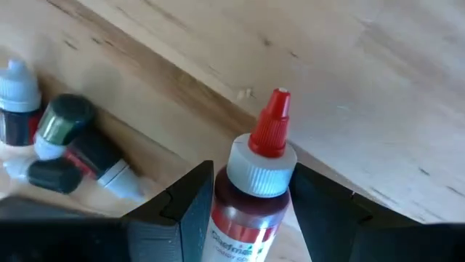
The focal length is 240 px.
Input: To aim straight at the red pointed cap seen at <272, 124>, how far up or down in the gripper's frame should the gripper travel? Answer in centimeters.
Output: Up 2.8 cm
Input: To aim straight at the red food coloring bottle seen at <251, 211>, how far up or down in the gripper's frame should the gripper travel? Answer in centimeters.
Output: Down 0.3 cm
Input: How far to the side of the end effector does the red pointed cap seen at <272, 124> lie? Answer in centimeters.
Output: Right 0.4 cm
